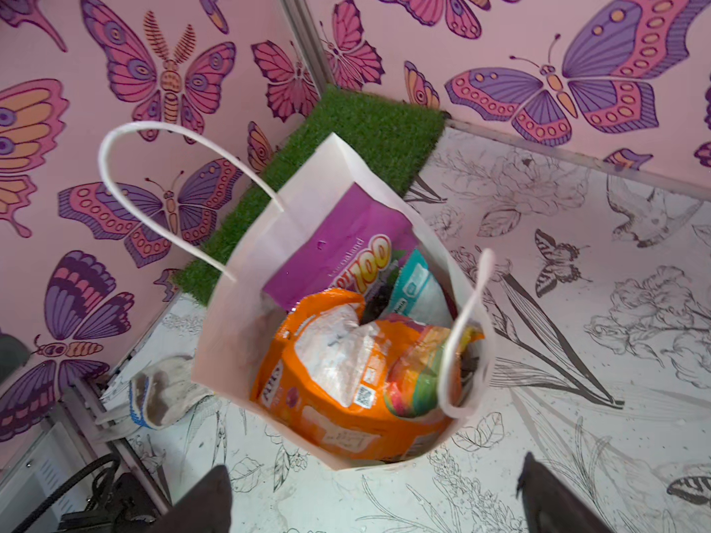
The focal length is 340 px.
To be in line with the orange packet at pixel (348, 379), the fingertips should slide 1.8 cm left.
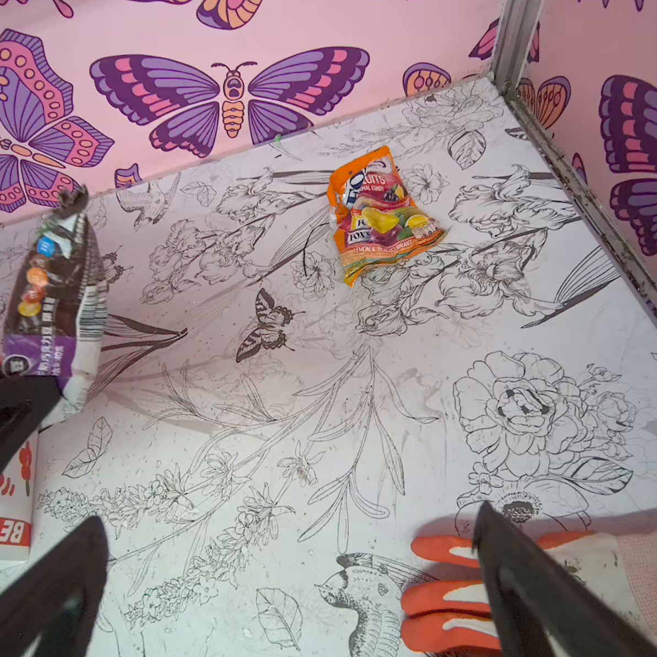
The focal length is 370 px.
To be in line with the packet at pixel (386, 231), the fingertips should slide 10.1 cm right.
